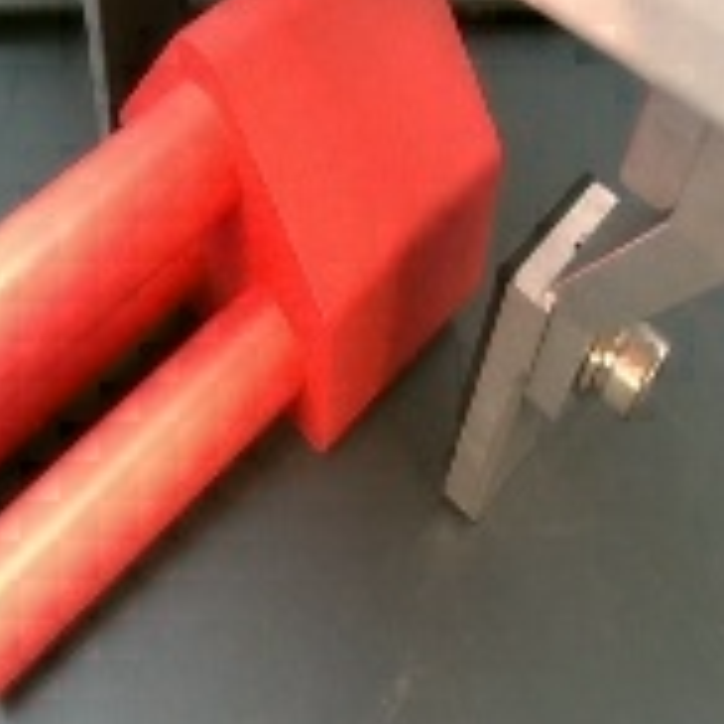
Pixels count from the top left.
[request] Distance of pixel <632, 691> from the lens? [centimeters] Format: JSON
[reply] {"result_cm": 12.0}
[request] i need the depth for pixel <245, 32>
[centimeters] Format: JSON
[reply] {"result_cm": 11.0}
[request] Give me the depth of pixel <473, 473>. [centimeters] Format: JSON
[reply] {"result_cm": 12.6}
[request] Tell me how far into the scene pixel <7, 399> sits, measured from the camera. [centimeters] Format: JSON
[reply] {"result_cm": 10.1}
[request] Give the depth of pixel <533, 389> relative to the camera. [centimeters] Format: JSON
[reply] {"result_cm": 11.8}
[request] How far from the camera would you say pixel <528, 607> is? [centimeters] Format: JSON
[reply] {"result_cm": 12.5}
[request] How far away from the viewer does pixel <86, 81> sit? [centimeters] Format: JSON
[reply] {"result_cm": 18.5}
